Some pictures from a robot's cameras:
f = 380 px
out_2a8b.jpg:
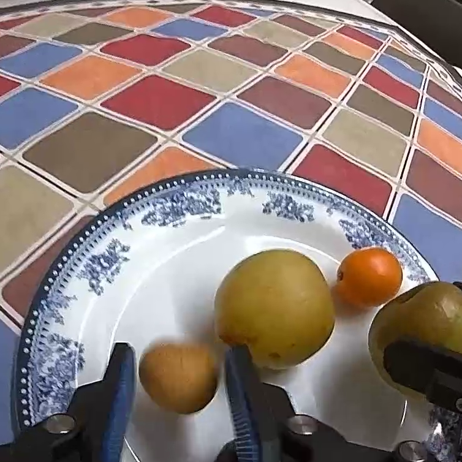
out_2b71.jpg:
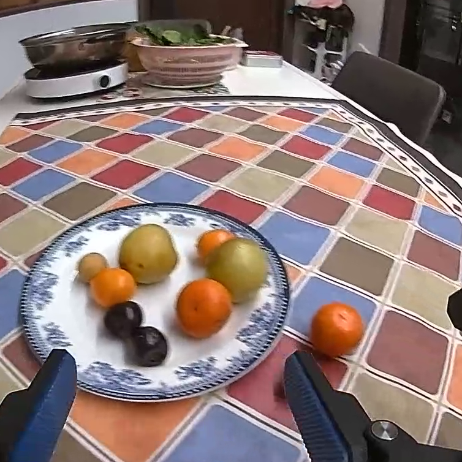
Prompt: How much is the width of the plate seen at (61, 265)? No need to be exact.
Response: 8 in

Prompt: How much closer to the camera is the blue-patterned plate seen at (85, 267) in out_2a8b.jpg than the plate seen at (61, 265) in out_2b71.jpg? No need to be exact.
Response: 6 in

